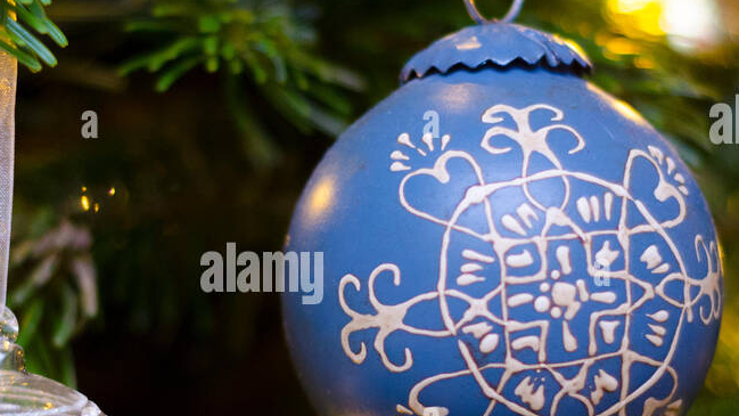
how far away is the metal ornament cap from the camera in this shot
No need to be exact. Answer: From the viewpoint of this photo, the metal ornament cap is 34 centimetres away.
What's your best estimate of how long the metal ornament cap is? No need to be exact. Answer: The longest visible dimension of the metal ornament cap is 3 centimetres.
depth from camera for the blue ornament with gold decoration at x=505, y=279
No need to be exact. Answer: Seen from the camera, the blue ornament with gold decoration at x=505, y=279 lies at a depth of 32 centimetres.
